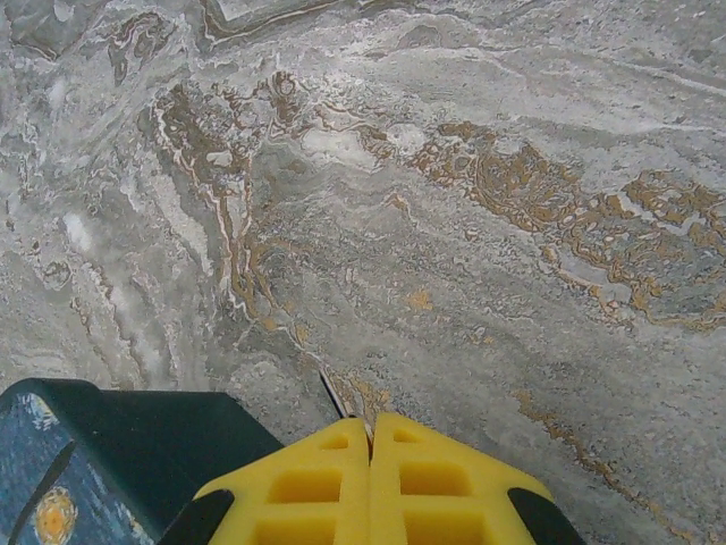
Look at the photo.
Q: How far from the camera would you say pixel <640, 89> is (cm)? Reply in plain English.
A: Pixel <640, 89> is at a depth of 14.7 cm.
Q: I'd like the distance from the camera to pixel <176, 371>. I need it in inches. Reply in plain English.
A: From the lens, pixel <176, 371> is about 7.5 in away.
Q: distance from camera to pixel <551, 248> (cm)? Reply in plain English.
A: Relative to the camera, pixel <551, 248> sits at a depth of 14.5 cm.
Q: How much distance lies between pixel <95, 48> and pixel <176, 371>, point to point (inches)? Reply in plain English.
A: The real-world distance between pixel <95, 48> and pixel <176, 371> is approximately 8.9 in.
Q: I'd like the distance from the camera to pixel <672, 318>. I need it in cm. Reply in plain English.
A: In camera coordinates, pixel <672, 318> has a depth of 12.8 cm.
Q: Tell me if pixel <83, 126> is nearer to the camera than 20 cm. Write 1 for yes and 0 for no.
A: 0
